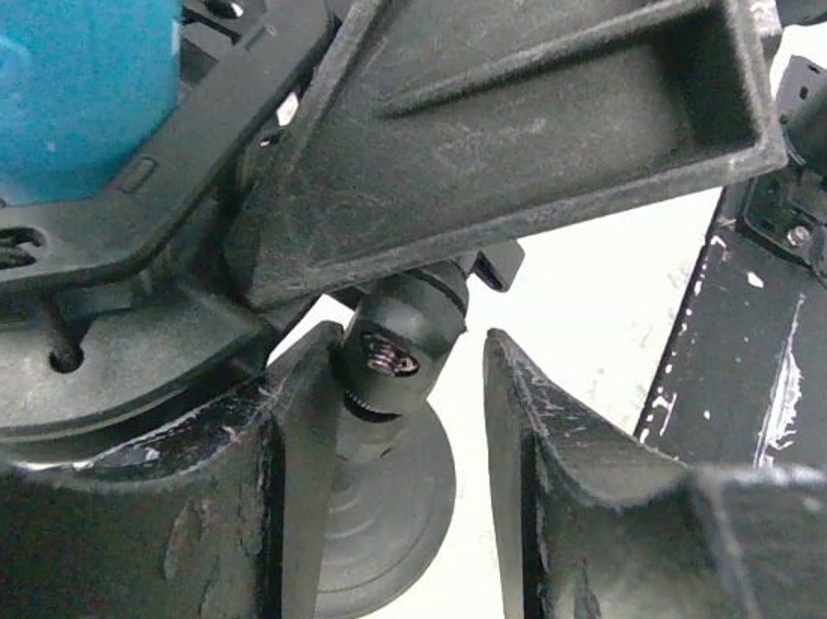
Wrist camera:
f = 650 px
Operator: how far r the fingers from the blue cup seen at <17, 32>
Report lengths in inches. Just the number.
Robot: 4.1
